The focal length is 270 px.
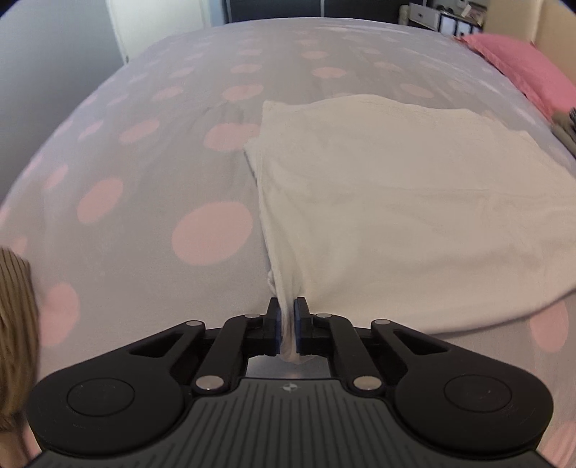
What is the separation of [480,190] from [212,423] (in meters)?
0.317

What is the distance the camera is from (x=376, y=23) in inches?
37.83

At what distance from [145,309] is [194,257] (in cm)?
6.4

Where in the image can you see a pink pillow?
(521,68)

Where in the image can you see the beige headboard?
(554, 32)

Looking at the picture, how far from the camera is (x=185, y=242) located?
23.8cm

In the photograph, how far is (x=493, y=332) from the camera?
16.6 centimetres

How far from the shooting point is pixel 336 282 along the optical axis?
7.39 inches

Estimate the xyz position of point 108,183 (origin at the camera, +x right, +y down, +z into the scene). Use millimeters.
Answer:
(-247, -79, 303)

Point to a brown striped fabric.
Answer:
[16, 324]

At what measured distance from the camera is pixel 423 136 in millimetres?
296

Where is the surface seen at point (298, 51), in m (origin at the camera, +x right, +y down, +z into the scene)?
(0.025, -0.499, 0.582)

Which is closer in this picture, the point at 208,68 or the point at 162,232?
the point at 162,232

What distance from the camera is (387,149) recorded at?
0.277 metres

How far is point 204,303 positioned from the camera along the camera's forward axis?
0.204 m

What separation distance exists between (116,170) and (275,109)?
0.248 m

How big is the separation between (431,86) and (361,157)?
1.315 feet

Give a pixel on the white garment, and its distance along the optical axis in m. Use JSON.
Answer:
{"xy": [396, 187], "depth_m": 0.240}

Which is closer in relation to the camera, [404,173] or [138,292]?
[138,292]

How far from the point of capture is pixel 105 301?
208 millimetres

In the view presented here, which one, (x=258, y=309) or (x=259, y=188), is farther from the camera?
(x=259, y=188)
